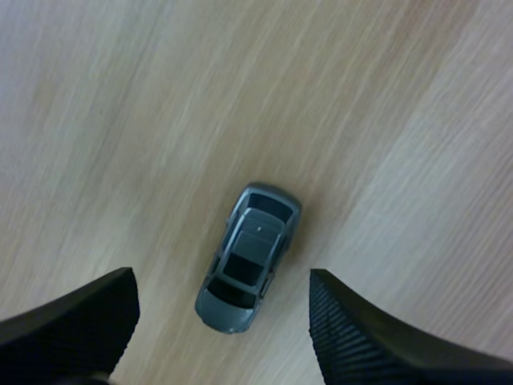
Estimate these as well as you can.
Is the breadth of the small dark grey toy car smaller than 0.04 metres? Yes
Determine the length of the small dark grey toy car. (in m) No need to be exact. 0.07
